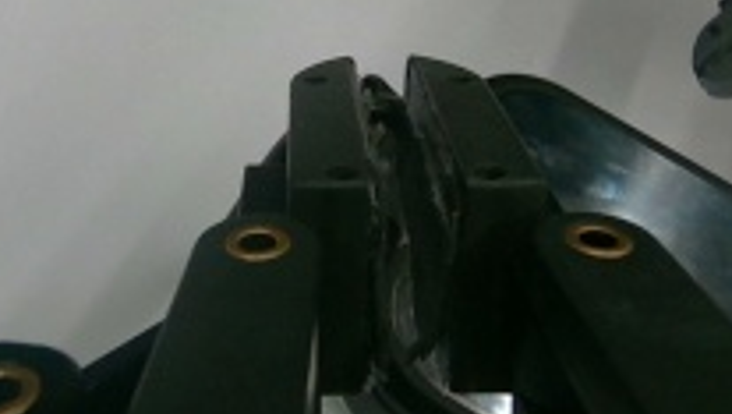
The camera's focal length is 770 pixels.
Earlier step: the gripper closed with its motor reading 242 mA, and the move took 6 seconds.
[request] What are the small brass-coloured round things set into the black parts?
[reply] Metal rings around holes
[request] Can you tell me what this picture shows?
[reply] It shows a black two-jawed gripper seen up close, with a dark, shiny-edged object between or behind its jaws, a dark glossy curved surface to the right and a plain pale grey background.
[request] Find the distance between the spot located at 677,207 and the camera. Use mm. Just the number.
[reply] 142
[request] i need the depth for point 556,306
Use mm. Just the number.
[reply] 72
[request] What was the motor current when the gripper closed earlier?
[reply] The motor current was 242 mA.
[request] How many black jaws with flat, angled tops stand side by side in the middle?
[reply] There are two black jaws.
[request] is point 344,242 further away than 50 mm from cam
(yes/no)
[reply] Yes.
